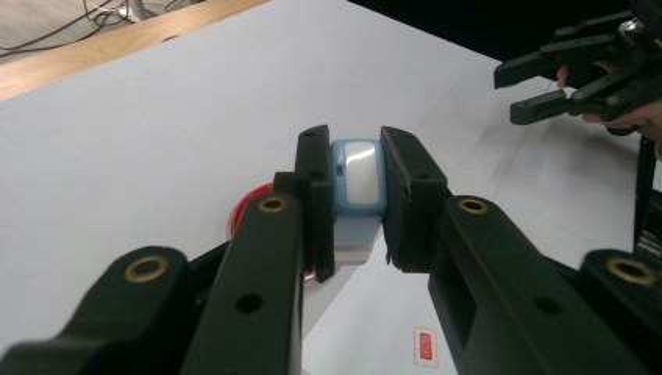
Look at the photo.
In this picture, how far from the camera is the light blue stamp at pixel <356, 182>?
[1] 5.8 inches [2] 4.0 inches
[2] 4.0 inches

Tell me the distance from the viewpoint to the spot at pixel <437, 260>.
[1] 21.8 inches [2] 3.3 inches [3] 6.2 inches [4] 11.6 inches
[2] 3.3 inches

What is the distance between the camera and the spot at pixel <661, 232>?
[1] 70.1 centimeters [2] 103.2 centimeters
[1] 70.1 centimeters

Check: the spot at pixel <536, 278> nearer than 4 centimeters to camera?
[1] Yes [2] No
[2] No

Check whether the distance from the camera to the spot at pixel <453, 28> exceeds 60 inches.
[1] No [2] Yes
[1] No

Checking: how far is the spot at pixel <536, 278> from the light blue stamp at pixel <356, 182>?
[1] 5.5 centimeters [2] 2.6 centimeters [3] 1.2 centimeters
[1] 5.5 centimeters

